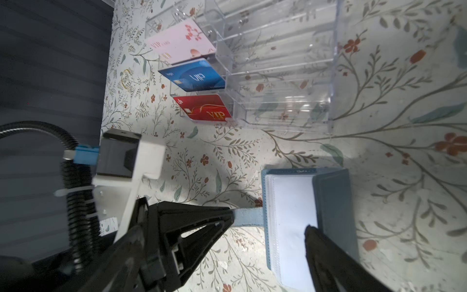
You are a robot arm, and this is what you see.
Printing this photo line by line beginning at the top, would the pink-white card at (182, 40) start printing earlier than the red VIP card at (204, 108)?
yes
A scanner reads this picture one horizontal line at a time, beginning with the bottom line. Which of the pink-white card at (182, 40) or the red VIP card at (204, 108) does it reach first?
the red VIP card
